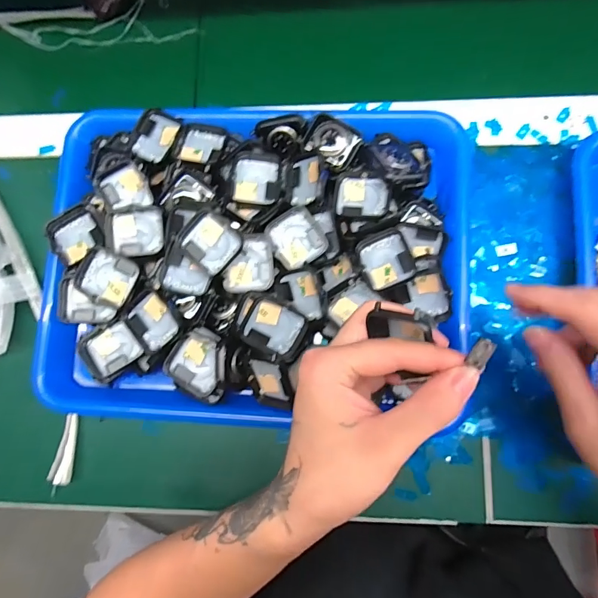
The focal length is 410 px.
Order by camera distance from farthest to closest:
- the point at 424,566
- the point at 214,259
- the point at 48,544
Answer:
the point at 48,544, the point at 424,566, the point at 214,259

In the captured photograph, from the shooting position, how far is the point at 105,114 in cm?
34.5

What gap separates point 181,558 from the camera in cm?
25.0

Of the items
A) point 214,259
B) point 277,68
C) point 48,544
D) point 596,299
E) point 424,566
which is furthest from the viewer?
point 48,544

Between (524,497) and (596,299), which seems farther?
(524,497)

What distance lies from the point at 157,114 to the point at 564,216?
341 millimetres

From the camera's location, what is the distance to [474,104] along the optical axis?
344 millimetres

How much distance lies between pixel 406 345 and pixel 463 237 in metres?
0.141

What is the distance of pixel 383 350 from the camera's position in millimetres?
210

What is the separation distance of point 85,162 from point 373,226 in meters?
0.249

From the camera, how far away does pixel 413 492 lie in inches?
12.45

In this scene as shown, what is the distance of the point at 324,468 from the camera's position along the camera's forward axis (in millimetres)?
202

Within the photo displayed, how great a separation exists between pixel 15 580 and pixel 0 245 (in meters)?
1.201

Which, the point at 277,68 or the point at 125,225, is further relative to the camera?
the point at 277,68

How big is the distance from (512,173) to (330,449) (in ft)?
0.903

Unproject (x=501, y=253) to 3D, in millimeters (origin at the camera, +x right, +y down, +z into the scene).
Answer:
(163, -37, 330)

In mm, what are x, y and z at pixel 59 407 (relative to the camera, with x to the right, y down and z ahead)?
(-185, 83, 317)

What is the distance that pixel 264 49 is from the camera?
0.397 m

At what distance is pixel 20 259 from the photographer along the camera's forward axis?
34.7cm

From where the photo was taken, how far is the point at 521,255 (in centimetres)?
32.6

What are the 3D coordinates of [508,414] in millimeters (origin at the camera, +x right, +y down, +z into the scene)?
(161, 89, 318)

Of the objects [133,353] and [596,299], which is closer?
[596,299]

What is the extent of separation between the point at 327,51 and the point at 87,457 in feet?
1.431
